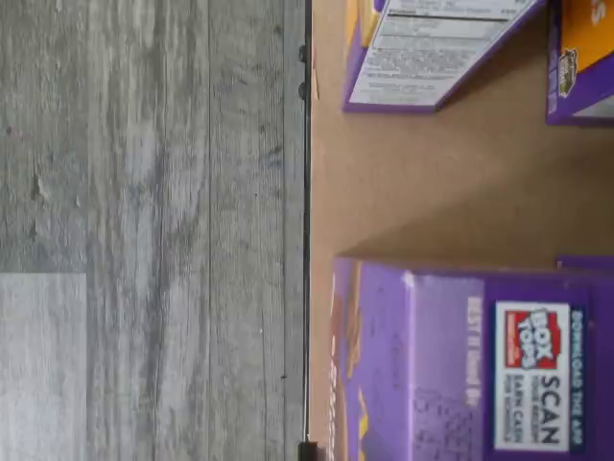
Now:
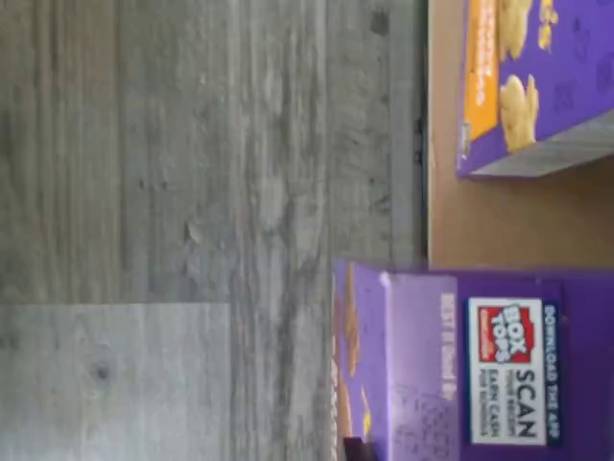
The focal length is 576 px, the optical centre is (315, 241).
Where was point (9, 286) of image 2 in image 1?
out of view
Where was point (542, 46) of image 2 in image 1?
out of view
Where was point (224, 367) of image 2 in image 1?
[80, 350]
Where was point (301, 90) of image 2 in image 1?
[177, 18]
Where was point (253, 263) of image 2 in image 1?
[117, 225]
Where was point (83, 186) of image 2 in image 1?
out of view
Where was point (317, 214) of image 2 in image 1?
[195, 167]
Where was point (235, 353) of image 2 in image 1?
[93, 334]
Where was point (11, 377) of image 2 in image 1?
out of view
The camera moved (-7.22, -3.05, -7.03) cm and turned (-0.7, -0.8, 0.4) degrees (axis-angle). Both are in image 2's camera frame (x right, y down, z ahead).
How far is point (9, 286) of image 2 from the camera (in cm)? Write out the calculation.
Same point in image 1: out of view, so can't triangulate
Estimated depth ≈ 43.2 cm
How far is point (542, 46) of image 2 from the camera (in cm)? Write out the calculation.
Same point in image 1: out of view, so can't triangulate
Estimated depth ≈ 23.0 cm
